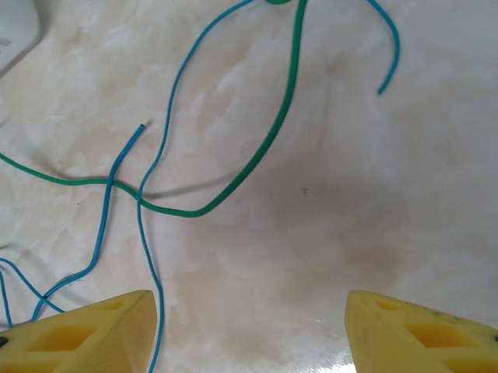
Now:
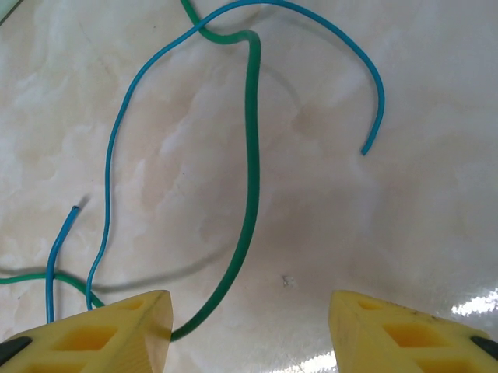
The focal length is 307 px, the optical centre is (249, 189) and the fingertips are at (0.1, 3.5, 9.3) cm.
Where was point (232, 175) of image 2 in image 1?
[273, 106]
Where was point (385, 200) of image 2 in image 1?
[392, 130]
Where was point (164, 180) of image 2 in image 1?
[217, 109]
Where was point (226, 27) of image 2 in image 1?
out of view
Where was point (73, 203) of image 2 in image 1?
[140, 123]
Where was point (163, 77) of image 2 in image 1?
[228, 31]
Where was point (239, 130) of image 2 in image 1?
[283, 73]
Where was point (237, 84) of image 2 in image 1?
[286, 38]
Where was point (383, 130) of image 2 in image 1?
[396, 77]
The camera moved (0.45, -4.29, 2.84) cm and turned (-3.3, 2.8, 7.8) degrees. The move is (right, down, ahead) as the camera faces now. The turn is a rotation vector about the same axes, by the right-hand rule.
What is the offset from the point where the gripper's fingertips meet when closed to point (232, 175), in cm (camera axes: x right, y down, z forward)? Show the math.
Match in image 1: (273, 106)
Lens distortion: small
Corrected for the turn = (273, 106) rotated by (3.3, -2.8, -7.8) degrees = (245, 85)
Shift in y = 85 − 175 = -90 px
Pixels from centre = 85 − 189 = -104 px
Depth = (focal length × move down − pixels from centre × move ahead) ÷ shift = (307 × (-4.29) − (-104) × 2.84) ÷ (-90) = (-1317.03 − (-295.36)) ÷ (-90) = -1021.67 ÷ (-90) = 11.4 cm
Right of the camera = (x − centre x) × depth ÷ focal length = (232 − 249) × 11.4 ÷ 307 = -0.6 cm
Down from the camera = (y − centre y) × depth ÷ focal length = (175 − 189) × 11.4 ÷ 307 = -0.5 cm
Offset = (right, down, depth) − fingertips = (-0.6, -0.5, 11.4) − (0.1, 3.5, 9.3) = (-0.7, -4.0, 2.1) cm
Between the fingers? no
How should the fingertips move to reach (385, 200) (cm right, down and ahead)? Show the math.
Match in image 1: (392, 130)
Lens distortion: small
Corrected for the turn = (392, 130) rotated by (3.3, -2.8, -7.8) degrees = (366, 95)
Shift in y = 95 − 200 = -105 px
Pixels from centre = 95 − 189 = -94 px
Depth = (focal length × move down − pixels from centre × move ahead) ÷ shift = (307 × (-4.29) − (-94) × 2.84) ÷ (-105) = (-1317.03 − (-266.96)) ÷ (-105) = -1050.07 ÷ (-105) = 10.0 cm
Right of the camera = (x − centre x) × depth ÷ focal length = (385 − 249) × 10.0 ÷ 307 = 4.4 cm
Down from the camera = (y − centre y) × depth ÷ focal length = (200 − 189) × 10.0 ÷ 307 = 0.4 cm
Offset = (right, down, depth) − fingertips = (4.4, 0.4, 10.0) − (0.1, 3.5, 9.3) = (4.3, -3.1, 0.7) cm
Between the fingers? no
